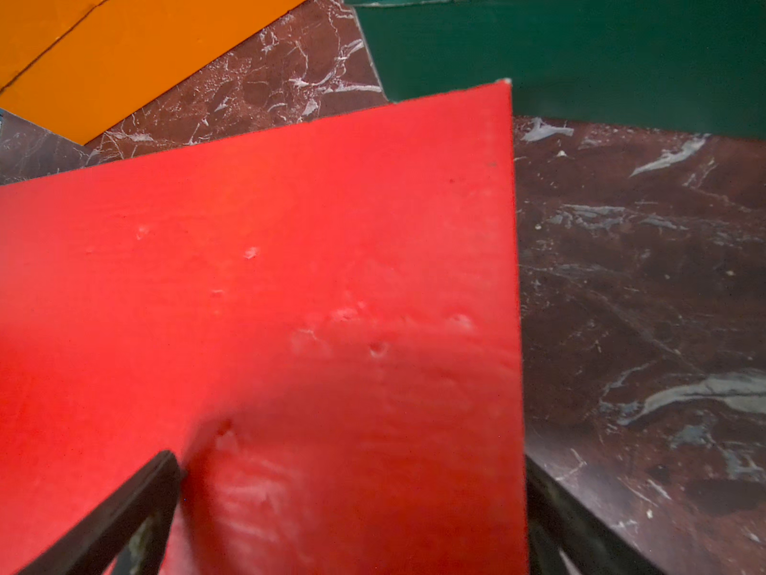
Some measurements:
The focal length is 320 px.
Do I correct left or right to get aligned with the orange box near <68, 63>?
Answer: left
How far off is the orange box near <68, 63> from whoever took this picture (cm)?
Answer: approx. 27.7 centimeters
For the hand to aim right at the orange box near <68, 63>, up or down according to its camera?
Answer: up
